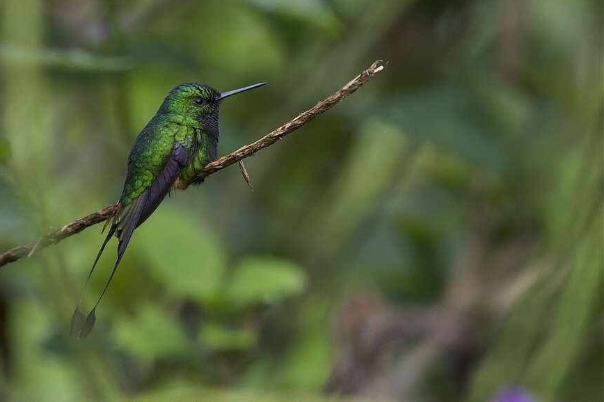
The camera is separated from the hummingbird at (160, 167) by 405 millimeters.
